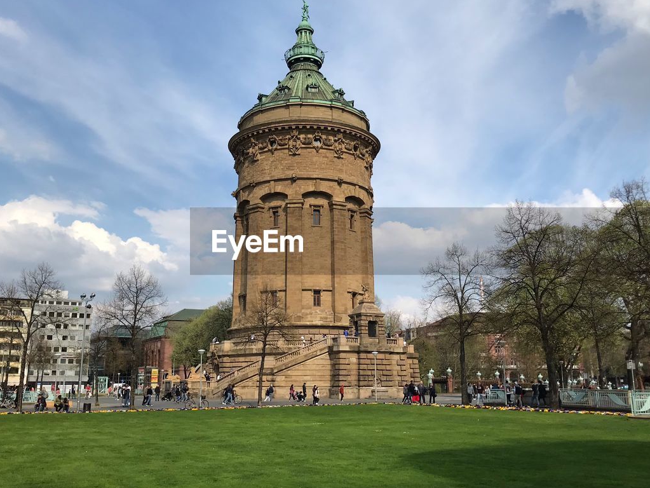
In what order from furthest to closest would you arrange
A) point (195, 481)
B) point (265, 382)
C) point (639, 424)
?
point (265, 382) → point (639, 424) → point (195, 481)

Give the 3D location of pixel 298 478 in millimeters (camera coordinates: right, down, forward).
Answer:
(-540, 4828, 12634)

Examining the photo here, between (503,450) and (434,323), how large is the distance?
51460mm

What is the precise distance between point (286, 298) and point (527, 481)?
45.4 metres

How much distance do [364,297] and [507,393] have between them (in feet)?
63.5

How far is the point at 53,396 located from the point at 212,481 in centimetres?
4437

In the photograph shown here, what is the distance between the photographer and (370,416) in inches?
1122

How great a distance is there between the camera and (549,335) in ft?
152

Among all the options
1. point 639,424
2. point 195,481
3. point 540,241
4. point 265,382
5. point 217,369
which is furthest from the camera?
point 217,369

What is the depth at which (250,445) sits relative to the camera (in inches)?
703

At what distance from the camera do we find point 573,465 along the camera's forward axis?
1420cm

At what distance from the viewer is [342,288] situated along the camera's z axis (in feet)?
191

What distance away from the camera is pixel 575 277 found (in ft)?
130

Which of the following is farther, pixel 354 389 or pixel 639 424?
pixel 354 389

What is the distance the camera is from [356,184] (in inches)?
2418

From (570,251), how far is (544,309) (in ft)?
35.8

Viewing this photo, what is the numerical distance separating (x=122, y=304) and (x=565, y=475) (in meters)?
35.6

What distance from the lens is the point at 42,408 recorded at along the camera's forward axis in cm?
3784

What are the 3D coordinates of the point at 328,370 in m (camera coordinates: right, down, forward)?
(0.24, 10.02, 48.60)

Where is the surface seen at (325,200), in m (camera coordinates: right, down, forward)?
(-0.02, -4.24, 59.59)

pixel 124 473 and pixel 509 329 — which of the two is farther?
pixel 509 329

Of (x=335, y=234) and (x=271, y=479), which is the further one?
(x=335, y=234)

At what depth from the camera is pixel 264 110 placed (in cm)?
6193
